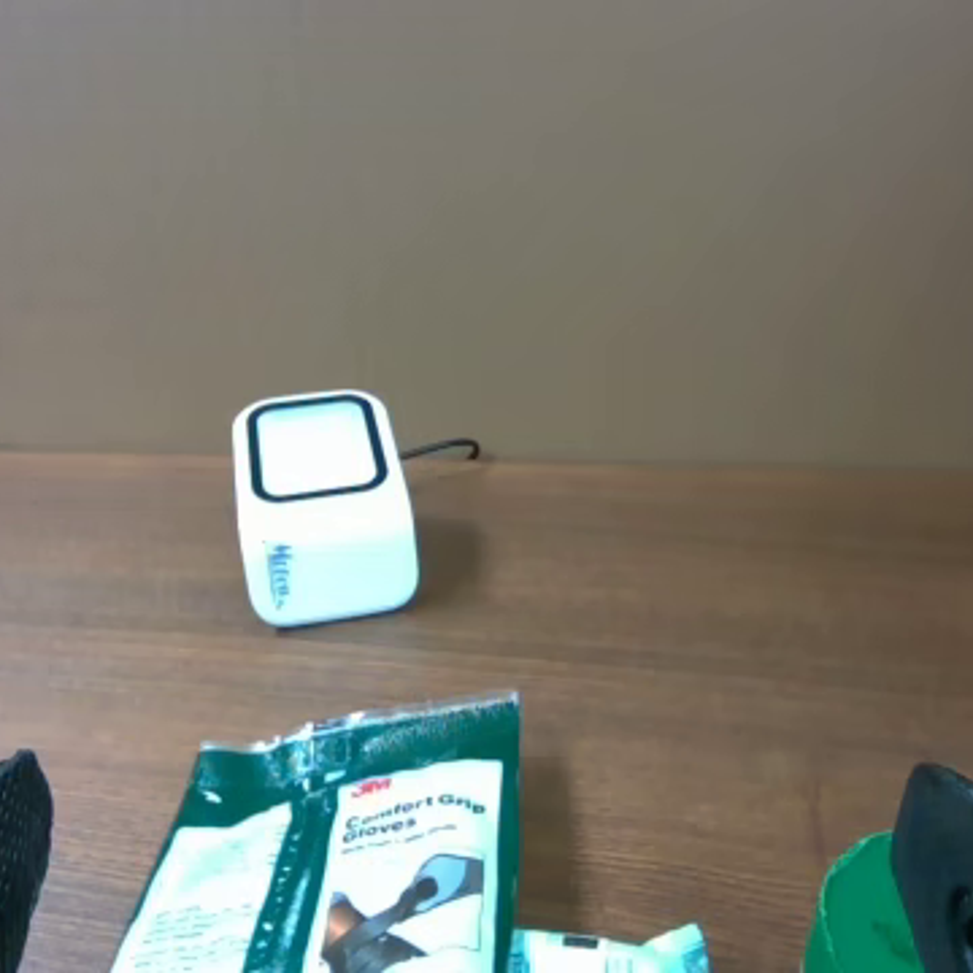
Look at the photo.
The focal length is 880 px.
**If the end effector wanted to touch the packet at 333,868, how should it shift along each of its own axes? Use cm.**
left 4.6 centimeters, down 16.3 centimeters and forward 13.7 centimeters

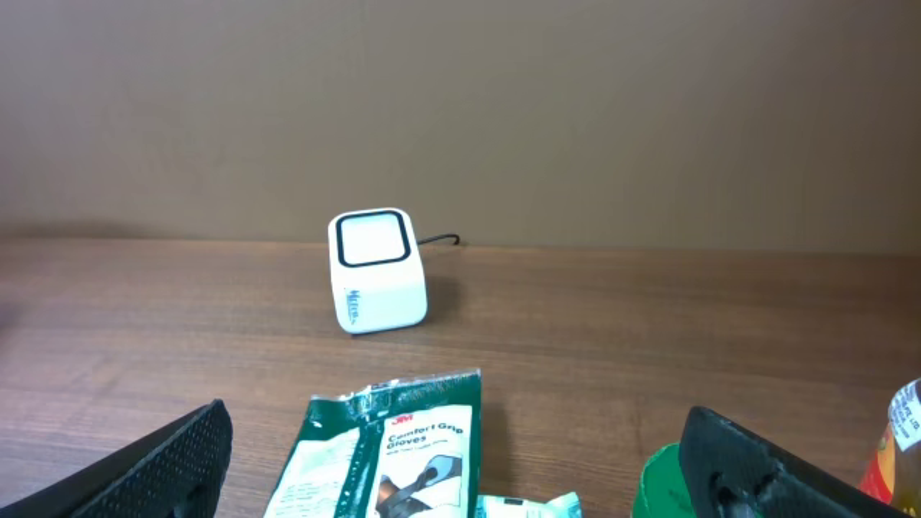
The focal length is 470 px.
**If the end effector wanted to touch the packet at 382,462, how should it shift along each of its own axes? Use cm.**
left 4.6 centimeters, down 16.3 centimeters and forward 13.7 centimeters

